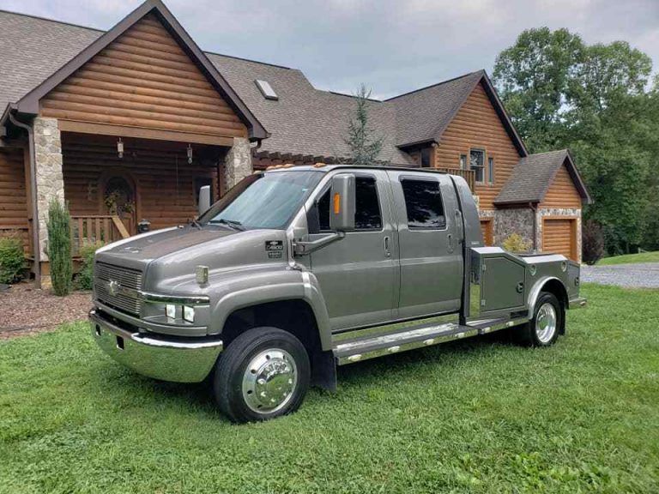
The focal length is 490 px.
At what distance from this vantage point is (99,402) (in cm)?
429

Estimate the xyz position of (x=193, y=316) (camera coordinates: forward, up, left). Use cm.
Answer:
(354, -49, 97)

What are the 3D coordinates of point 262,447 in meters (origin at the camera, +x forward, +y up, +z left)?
(3.47, -1.40, 0.47)

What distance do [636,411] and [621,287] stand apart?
30.4ft

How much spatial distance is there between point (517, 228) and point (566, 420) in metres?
19.3

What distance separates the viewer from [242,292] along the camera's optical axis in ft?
12.2

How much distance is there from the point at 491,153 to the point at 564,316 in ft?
56.3

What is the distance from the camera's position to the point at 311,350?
4.41m

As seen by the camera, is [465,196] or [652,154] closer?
[465,196]

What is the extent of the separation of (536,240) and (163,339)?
67.1 ft

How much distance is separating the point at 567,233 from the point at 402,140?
929 centimetres

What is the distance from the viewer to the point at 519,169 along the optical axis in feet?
76.6

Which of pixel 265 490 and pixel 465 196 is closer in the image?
pixel 265 490

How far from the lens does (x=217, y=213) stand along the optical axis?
16.2 ft

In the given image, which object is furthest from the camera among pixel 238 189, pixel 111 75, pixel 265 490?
pixel 111 75

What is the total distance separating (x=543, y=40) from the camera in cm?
4047

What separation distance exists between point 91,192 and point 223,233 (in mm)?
11478

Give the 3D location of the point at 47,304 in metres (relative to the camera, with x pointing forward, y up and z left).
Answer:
(8.93, -1.03, 5.09)

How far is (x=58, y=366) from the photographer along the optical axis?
5.33 metres

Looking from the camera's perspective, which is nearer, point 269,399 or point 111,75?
point 269,399

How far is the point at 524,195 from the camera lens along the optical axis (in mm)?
21641

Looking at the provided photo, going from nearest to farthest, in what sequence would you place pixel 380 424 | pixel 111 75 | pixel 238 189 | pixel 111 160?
1. pixel 380 424
2. pixel 238 189
3. pixel 111 75
4. pixel 111 160

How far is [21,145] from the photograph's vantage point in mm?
12328
